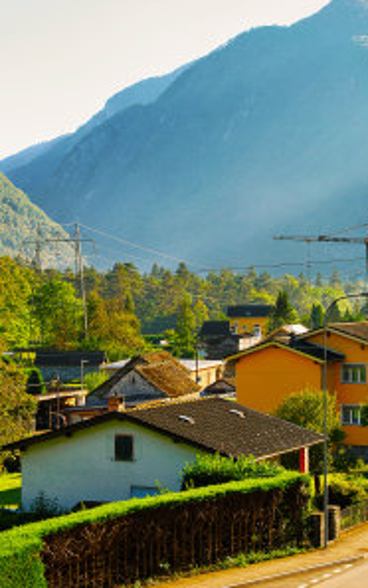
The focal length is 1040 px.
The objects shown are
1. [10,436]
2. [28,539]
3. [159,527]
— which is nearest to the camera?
[28,539]

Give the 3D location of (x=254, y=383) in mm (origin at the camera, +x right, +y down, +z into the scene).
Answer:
(4861, 6200, 71785)

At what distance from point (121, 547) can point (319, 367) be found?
128 feet

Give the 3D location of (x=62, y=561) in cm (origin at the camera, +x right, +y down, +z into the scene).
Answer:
(-345, 758, 2951)

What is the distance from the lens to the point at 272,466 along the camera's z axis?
39700 millimetres

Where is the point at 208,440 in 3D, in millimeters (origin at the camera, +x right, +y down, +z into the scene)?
(1003, 5958, 42107)

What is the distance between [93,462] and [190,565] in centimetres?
955

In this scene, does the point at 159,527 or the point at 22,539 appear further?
the point at 159,527

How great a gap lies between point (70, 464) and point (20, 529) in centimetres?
1402

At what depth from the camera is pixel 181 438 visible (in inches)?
1627

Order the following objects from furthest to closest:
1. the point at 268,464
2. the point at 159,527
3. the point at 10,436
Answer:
the point at 10,436, the point at 268,464, the point at 159,527

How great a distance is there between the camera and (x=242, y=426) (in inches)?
1832

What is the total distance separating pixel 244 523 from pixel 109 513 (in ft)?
23.7

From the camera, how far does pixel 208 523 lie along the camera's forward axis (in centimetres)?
3511

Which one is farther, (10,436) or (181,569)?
(10,436)

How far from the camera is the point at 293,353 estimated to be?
69.9 metres

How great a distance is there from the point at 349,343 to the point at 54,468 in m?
32.1

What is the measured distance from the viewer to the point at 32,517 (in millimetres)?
36984

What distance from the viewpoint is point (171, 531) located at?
110ft

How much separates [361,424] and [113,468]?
1203 inches

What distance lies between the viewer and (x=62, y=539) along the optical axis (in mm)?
29488

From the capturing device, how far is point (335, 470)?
57266mm

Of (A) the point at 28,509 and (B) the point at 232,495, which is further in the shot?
(A) the point at 28,509
